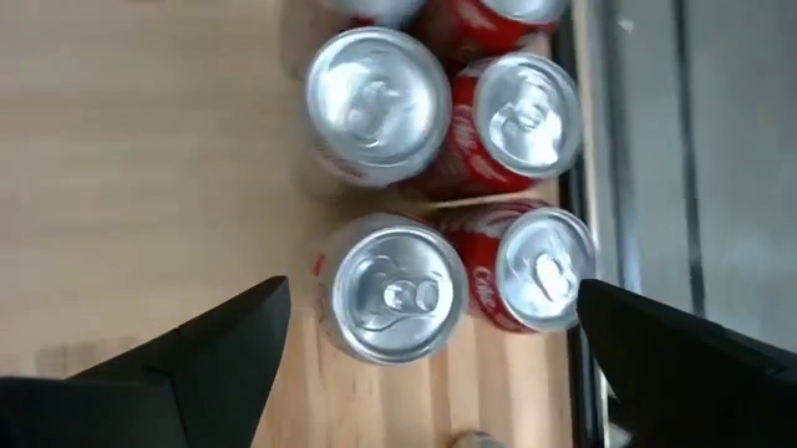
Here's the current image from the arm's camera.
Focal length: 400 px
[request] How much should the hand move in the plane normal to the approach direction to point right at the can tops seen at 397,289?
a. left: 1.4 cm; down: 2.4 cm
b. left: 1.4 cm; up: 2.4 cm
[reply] a. left: 1.4 cm; down: 2.4 cm
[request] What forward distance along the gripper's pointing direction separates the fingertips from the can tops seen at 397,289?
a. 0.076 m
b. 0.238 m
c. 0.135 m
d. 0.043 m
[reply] d. 0.043 m
